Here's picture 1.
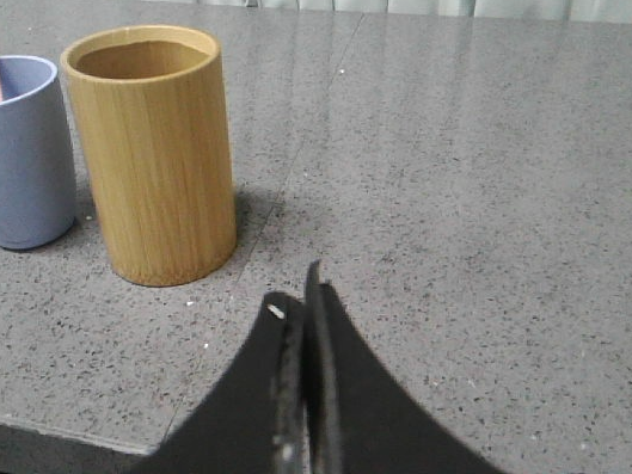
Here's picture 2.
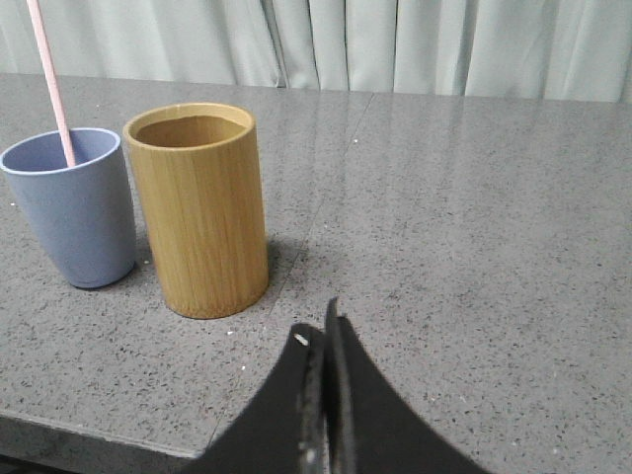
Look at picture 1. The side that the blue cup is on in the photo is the left.
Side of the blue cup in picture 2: left.
